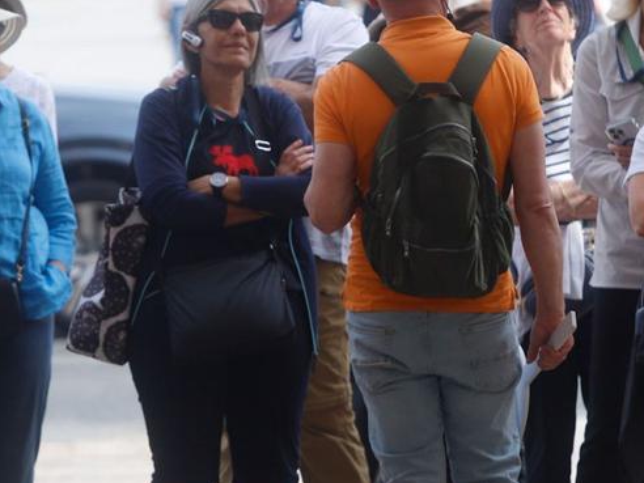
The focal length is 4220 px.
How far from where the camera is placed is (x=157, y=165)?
37.2ft

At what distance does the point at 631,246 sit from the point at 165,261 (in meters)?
1.45

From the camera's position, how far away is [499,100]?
410 inches

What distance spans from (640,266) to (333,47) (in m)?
1.68

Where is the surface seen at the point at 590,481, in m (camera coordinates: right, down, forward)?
(0.79, 0.70, 12.32)

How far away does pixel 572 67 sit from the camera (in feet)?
44.1

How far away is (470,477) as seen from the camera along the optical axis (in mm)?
10762

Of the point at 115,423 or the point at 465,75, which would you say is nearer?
the point at 465,75

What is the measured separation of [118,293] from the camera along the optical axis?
452 inches

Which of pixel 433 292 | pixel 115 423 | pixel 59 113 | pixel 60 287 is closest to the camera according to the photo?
pixel 433 292

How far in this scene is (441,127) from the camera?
33.1 feet

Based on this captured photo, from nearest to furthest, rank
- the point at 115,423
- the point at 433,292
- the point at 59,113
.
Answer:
the point at 433,292 < the point at 115,423 < the point at 59,113

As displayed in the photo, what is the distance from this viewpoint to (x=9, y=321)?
39.2 ft

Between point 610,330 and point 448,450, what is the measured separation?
1.41m

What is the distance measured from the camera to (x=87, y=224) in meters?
24.4

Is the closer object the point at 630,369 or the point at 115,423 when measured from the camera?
the point at 630,369

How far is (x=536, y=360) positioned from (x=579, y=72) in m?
1.10

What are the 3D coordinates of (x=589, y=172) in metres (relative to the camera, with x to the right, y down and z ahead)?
(0.77, -0.20, 12.11)

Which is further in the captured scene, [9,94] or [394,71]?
[9,94]

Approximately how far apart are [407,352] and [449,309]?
16 cm

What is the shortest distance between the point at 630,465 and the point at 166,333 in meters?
1.34

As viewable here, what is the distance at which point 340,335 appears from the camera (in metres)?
12.8

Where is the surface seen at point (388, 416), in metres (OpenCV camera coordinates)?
(0.17, 0.44, 10.64)
